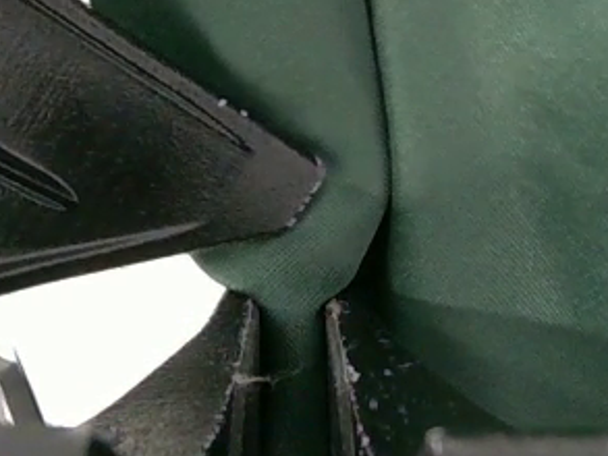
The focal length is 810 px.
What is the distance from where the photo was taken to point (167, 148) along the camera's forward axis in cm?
11.2

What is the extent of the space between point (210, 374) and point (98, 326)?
15.2 centimetres

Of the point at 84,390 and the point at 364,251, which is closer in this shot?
the point at 364,251

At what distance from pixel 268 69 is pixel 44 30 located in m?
0.033

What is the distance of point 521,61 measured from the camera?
10.5 cm

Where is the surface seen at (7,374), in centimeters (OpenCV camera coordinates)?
(-11.3, 5.5, 31.2)

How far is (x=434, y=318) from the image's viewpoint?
133 millimetres

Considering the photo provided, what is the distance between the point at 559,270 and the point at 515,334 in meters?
0.014

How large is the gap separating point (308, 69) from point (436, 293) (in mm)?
41

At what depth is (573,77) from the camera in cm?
10.0

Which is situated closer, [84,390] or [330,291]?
[330,291]

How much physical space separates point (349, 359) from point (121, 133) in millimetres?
42

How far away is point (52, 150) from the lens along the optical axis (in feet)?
0.347

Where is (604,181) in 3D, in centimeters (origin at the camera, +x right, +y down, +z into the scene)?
(3.9, -0.6, 10.3)

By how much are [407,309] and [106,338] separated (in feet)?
0.430

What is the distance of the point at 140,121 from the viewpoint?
0.357ft

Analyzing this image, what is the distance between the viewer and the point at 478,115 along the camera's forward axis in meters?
0.114

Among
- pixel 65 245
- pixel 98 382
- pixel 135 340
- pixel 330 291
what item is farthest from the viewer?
pixel 98 382

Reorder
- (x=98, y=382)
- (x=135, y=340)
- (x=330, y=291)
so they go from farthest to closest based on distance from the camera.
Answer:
(x=98, y=382), (x=135, y=340), (x=330, y=291)

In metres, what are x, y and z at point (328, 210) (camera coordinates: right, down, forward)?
(0.004, -0.003, 0.127)

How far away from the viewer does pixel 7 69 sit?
0.100 m

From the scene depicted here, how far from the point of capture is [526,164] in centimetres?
11.1

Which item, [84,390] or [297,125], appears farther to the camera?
[84,390]
